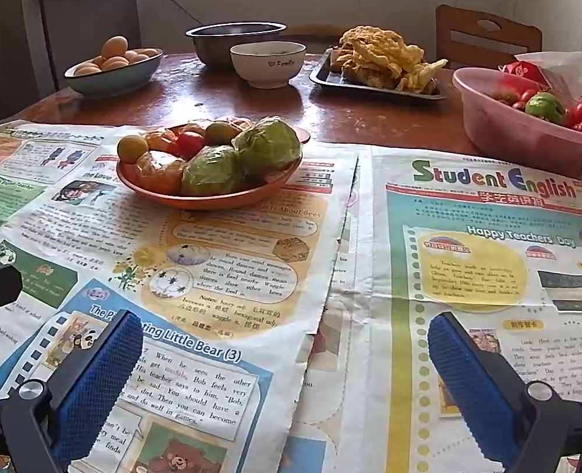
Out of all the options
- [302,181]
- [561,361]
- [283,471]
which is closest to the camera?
[283,471]

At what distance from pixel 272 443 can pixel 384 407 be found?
0.181 feet

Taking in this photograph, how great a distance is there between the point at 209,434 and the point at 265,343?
0.057 meters

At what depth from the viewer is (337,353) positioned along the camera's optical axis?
0.178 metres

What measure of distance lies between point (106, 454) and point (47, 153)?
0.366 m

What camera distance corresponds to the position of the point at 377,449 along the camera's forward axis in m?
0.137

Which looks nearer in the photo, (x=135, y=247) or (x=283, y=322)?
(x=283, y=322)

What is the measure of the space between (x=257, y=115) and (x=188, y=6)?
109.1cm

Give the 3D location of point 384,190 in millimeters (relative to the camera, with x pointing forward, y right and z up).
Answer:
(287, 77, 38)

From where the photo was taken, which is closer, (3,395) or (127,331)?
(127,331)

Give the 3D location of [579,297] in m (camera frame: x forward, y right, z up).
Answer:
(0.194, 0.210, -0.048)

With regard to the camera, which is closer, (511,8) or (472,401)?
(472,401)

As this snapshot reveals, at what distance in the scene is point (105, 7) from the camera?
0.911 metres

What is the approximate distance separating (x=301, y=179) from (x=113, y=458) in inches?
9.83

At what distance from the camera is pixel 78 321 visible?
7.23 inches

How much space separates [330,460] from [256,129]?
0.214 meters

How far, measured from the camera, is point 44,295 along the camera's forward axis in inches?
7.70

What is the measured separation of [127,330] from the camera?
9.9 cm

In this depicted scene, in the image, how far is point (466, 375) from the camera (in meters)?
0.084

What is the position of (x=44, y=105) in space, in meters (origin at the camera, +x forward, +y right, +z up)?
(0.509, -0.457, 0.236)

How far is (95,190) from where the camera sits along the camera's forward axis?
28.7cm

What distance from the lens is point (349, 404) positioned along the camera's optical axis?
156 millimetres

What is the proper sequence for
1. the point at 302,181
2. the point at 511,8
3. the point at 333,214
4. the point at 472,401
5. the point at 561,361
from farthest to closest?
the point at 511,8
the point at 302,181
the point at 333,214
the point at 561,361
the point at 472,401
